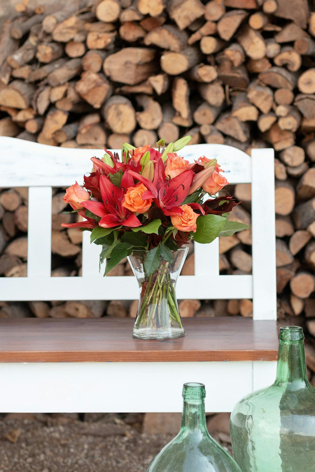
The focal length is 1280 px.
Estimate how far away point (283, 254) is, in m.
3.314
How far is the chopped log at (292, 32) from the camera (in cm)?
338.1
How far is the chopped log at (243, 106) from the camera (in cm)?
337.2
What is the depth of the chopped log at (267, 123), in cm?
333.6
